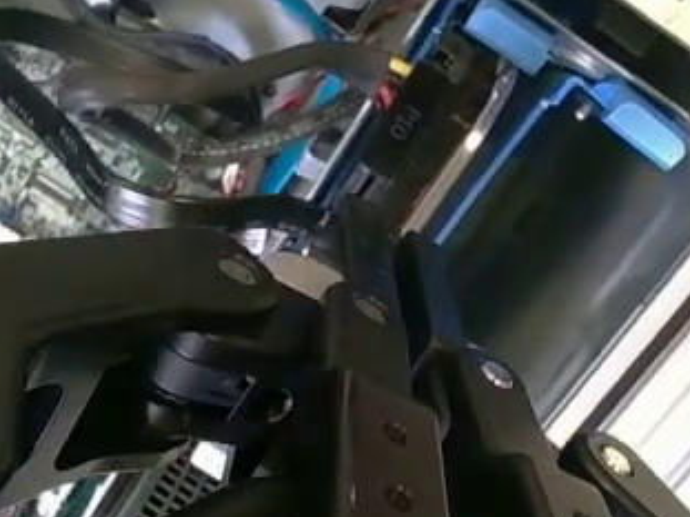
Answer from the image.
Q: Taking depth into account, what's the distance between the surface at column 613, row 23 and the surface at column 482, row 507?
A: About 10.4 centimeters.
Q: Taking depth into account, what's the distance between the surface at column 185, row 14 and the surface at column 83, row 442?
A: About 23.9 centimeters.
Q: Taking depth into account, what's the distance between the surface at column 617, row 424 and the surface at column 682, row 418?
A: About 2.5 centimeters.
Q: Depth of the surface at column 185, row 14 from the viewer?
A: About 31.5 centimeters.
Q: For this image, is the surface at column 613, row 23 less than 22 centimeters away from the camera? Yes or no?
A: Yes.
